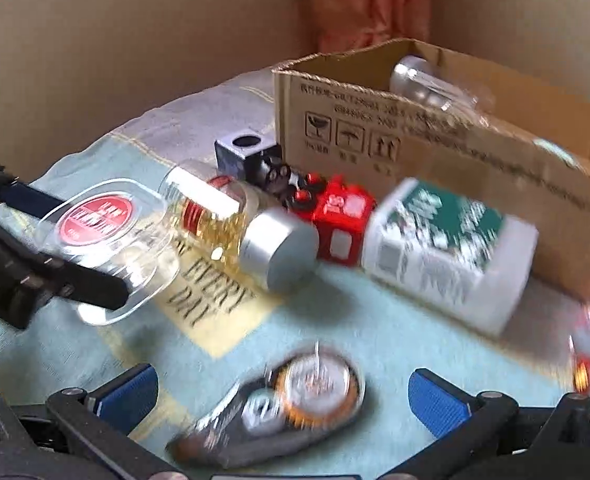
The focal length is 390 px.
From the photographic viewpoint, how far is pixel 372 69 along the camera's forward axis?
35.9 centimetres

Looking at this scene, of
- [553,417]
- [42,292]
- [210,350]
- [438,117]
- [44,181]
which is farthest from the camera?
[44,181]

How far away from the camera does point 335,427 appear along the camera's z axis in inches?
5.71

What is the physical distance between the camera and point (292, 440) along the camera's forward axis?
0.453ft

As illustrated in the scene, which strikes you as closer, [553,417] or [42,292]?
[553,417]

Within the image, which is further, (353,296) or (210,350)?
(353,296)

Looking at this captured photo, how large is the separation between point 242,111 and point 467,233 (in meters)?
0.280

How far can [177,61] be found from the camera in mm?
619

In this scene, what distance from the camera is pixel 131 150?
328 millimetres

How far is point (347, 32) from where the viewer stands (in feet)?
2.372

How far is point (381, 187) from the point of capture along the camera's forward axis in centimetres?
25.3

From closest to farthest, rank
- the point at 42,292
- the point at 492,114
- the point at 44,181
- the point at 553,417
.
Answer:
the point at 553,417 → the point at 42,292 → the point at 44,181 → the point at 492,114

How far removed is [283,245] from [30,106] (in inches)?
20.60

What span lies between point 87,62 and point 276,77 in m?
0.427

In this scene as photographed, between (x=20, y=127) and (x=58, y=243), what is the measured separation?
441mm

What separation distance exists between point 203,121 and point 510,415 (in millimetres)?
363

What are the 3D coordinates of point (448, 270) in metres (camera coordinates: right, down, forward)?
(0.072, 0.013, 0.174)

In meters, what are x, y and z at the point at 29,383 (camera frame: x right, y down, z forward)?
(-0.138, 0.071, 0.158)

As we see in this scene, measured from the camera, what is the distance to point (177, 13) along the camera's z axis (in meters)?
0.568

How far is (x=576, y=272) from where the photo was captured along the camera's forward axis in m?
0.188

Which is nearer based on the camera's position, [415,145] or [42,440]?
[42,440]

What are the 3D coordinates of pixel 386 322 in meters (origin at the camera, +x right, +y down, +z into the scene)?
(0.047, 0.042, 0.193)

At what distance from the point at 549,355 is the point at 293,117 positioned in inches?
8.70
